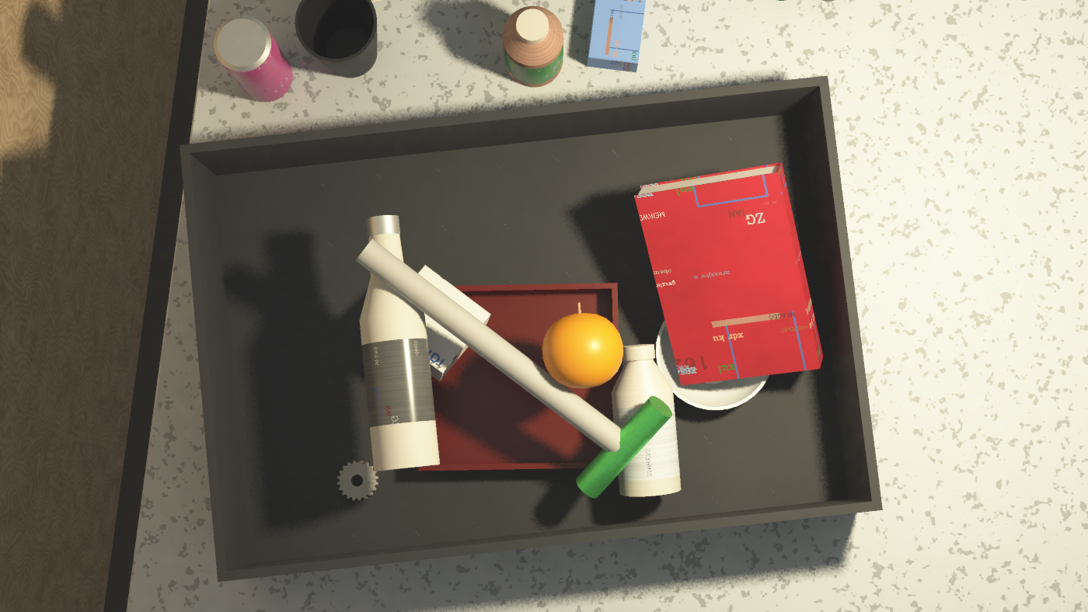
What's the range from the camera to the book at pixel (730, 275)?
It's about 1.51 m away.

I'd like the distance from the camera to the hammer at pixel (526, 373).
Around 1.49 m.

How far away from the viewer does the bottle at pixel (396, 368) sit?
Maybe 1.47 m.

Give the depth of the cup at pixel (339, 34) relative to the camera.
Its depth is about 1.64 m.

How far is the surface at (697, 442) from where the picture was taken?
1.60 m from the camera.

Is the camera more than 1 m away from the surface at (200, 12)? Yes or no?
yes

Guess how far the surface at (88, 318) is from the lens.
Depth: 2.04 m.

Along the camera's viewing axis, how much farther is the surface at (191, 83) than the surface at (219, 410)?
The surface at (191, 83) is 0.81 m farther back.

